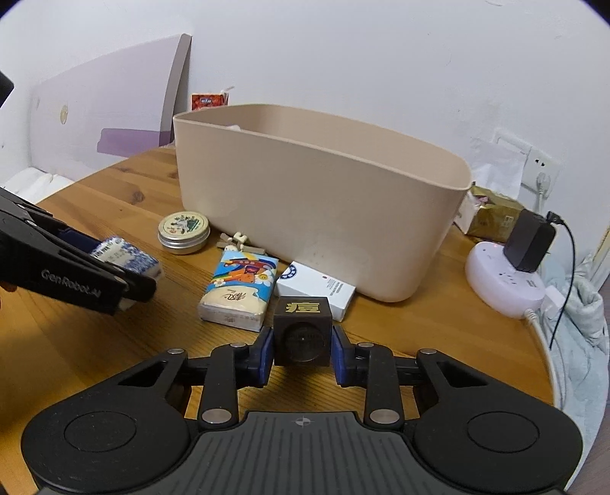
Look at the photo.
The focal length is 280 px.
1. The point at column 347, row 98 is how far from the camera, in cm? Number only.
52.9
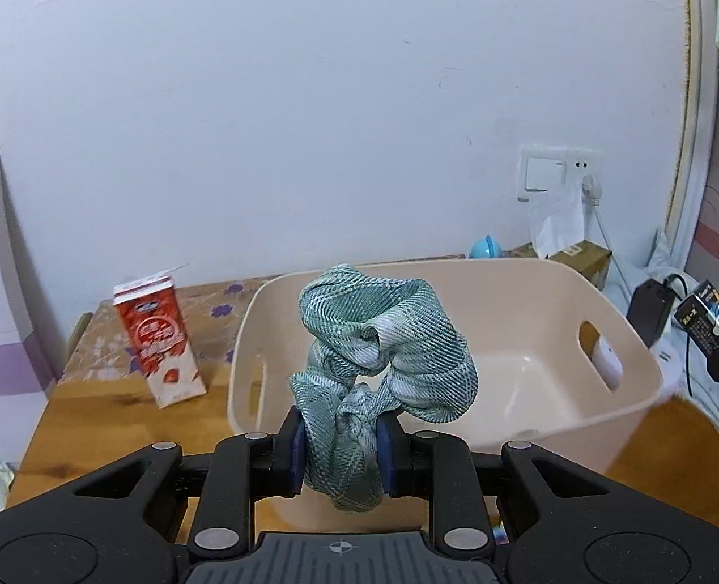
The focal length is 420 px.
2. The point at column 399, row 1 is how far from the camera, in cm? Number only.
45.8
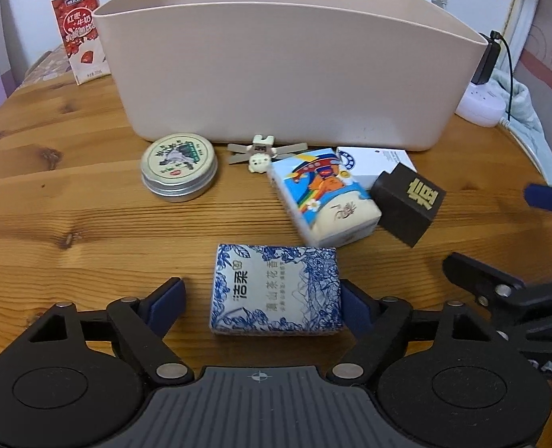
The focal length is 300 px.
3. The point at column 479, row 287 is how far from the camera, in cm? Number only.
13.2
